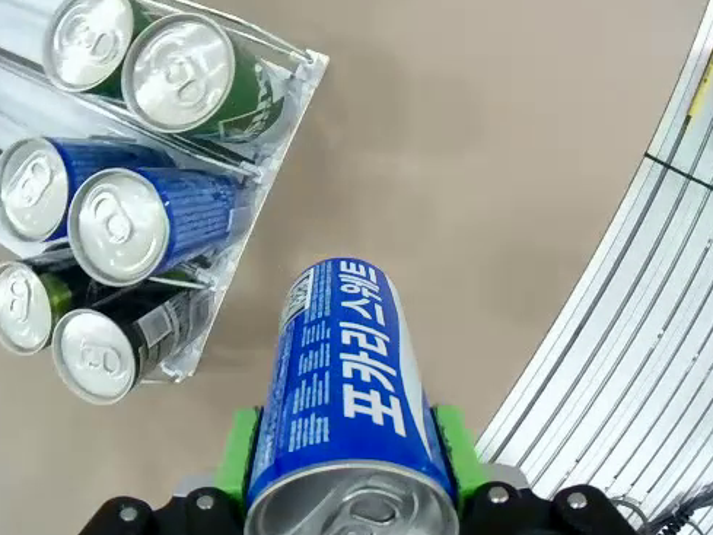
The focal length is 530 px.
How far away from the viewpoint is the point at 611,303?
48.2cm

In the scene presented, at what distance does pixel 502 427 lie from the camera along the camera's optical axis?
0.51m

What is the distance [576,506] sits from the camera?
0.317 feet

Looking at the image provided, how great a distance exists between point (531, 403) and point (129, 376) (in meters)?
0.40

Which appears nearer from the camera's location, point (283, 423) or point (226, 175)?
point (283, 423)

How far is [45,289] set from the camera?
0.24 metres

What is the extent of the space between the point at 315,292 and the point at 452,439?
0.238ft

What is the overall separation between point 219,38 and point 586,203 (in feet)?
0.86

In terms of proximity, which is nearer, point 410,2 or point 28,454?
point 410,2

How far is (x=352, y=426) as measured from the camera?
4.26 inches

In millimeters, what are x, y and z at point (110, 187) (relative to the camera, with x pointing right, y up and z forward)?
(-108, 35, 212)

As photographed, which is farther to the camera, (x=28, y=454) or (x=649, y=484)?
(x=649, y=484)

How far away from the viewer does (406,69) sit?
330 millimetres

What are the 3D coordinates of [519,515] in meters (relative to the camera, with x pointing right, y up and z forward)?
(0.034, -0.051, 0.096)

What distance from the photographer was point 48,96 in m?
0.34

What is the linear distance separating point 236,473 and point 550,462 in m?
0.49

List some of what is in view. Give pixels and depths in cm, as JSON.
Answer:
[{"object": "held can", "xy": [346, 404], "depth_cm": 11.6}]

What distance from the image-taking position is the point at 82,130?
1.134 ft
